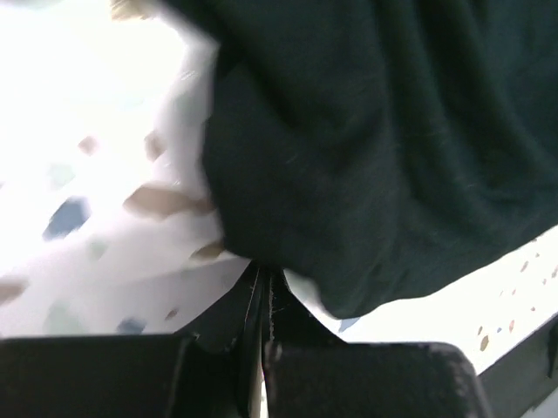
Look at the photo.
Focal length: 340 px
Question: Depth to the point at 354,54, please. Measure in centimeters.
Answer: 11.3 centimeters

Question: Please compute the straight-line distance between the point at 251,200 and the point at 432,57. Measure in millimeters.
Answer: 108 millimeters

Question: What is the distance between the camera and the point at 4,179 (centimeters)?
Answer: 9.9 centimeters

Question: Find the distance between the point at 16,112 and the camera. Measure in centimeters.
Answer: 9.6 centimeters

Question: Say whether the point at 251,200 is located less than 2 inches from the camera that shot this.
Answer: No

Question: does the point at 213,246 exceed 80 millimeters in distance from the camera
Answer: Yes

